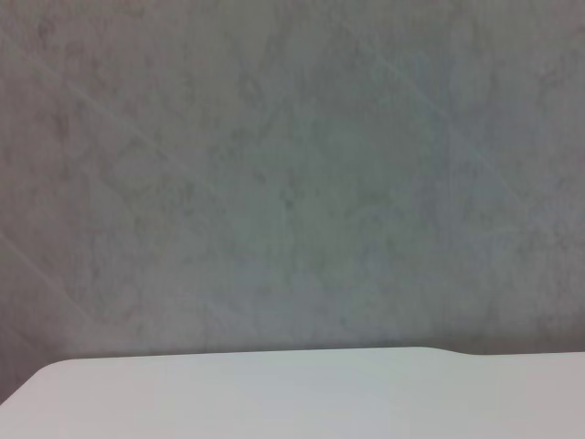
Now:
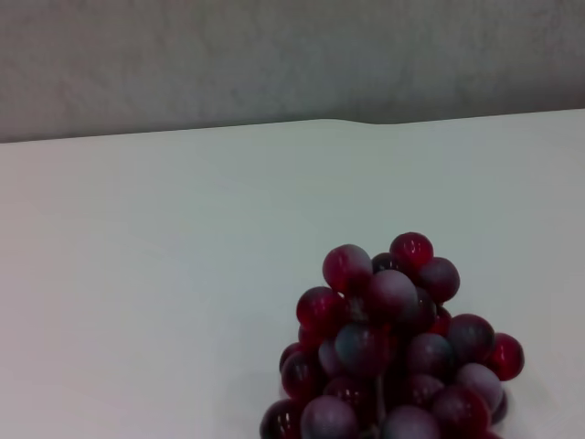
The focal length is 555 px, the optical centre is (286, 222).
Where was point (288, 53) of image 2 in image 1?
[389, 290]
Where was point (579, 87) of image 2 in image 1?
out of view
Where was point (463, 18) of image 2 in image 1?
[538, 269]
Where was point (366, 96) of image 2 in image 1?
[456, 328]
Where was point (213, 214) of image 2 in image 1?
[334, 426]
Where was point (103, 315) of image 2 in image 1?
out of view
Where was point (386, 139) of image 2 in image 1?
[479, 368]
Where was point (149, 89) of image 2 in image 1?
[273, 314]
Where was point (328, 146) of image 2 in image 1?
[428, 371]
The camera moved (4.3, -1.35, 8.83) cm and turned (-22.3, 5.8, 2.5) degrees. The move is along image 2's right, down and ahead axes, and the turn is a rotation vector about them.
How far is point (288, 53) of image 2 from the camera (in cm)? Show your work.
In image 1: (389, 290)
Lens distortion: small
Corrected for the turn = (389, 290) rotated by (22.3, -5.8, -2.5) degrees = (331, 67)
Shift in x = 331 − 288 = 43 px
Pixels from centre = 331 − 286 = 45 px
Depth = (focal length × move right − pixels from centre × move ahead) / shift = (555 × 4.3 − 45 × 8.83) / 43 = (2386.5 − 397.35) / 43 = 1989.15 / 43 = 46.3 cm
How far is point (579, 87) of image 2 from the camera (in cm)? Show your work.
In image 1: out of view, so can't triangulate
Estimated depth ≈ 50.4 cm
